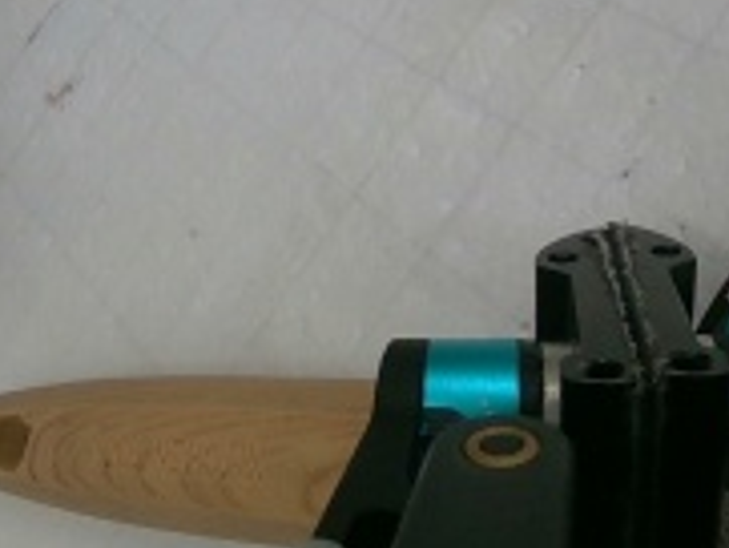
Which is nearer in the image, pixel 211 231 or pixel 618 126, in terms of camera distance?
pixel 618 126

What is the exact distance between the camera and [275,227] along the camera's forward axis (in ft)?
0.513

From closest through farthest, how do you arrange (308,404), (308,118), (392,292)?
(308,404), (392,292), (308,118)

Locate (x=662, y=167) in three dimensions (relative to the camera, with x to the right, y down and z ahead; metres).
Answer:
(0.040, -0.014, 0.113)

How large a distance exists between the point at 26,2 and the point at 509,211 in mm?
169

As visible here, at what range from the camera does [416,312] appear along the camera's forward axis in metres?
0.131

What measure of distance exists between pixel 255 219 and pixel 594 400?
0.098 metres

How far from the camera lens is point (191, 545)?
5.28 inches

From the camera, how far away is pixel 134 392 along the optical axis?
137 millimetres

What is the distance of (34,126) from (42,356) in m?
0.061

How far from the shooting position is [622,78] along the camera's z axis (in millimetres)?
121

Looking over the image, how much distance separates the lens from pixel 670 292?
0.083 m

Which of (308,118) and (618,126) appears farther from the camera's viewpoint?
(308,118)

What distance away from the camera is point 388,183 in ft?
0.471

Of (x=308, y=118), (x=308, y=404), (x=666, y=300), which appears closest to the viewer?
(x=666, y=300)

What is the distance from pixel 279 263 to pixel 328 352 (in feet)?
0.069

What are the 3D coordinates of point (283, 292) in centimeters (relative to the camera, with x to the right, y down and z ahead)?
(-1.3, 0.3, 15.0)

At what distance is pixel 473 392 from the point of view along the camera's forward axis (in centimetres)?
8.2

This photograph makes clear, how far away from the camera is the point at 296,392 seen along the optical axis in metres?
0.116

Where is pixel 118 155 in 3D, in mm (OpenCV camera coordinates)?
(-50, -25, 194)

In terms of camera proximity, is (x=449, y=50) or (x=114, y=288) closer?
(x=449, y=50)

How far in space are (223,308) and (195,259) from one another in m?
0.014

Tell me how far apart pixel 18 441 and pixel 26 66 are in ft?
0.365
